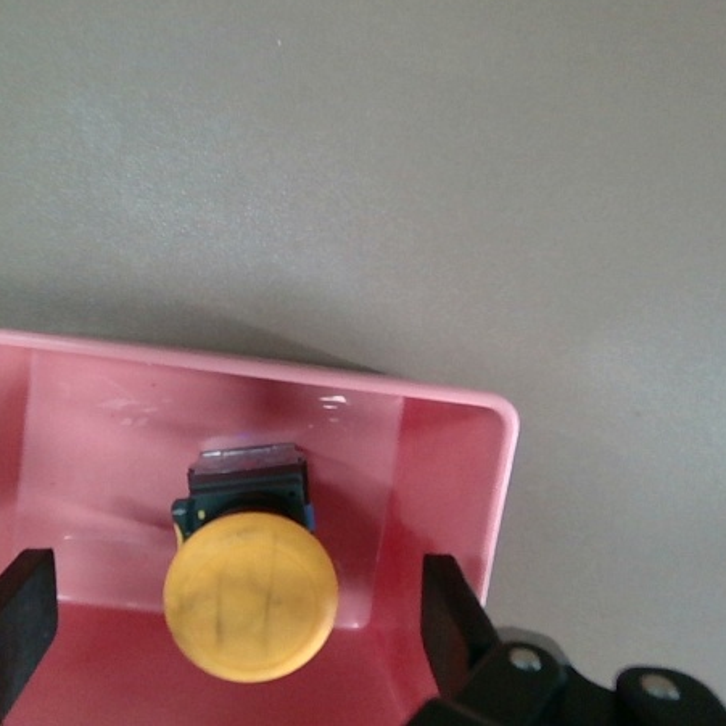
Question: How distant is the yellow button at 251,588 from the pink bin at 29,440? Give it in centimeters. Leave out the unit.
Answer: 10.8

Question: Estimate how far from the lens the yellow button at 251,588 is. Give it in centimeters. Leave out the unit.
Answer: 13.5

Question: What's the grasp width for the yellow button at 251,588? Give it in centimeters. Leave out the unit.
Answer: 3.8

